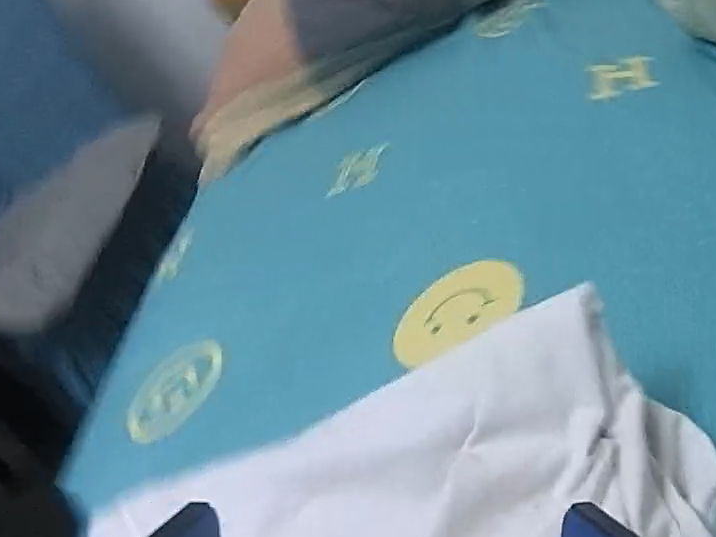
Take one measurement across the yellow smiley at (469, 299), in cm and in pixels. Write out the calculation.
Actual size ≈ 7.0 cm
Opposite edges: (392, 342), (519, 272)
Size in the image = √((519 − 392)² + (342 − 272)²) = 145 px
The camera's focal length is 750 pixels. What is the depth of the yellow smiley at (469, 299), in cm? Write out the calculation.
Distance = focal length × actual size / size in the image = 750 × 7.0 / 145 = 36.2 cm
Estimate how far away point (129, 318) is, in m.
0.98
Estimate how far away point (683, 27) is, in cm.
39.5
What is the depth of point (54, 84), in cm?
101.0
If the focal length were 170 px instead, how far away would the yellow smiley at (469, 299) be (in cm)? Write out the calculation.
Distance = focal length × actual size / size in the image = 170 × 7.0 / 145 = 8.2 cm
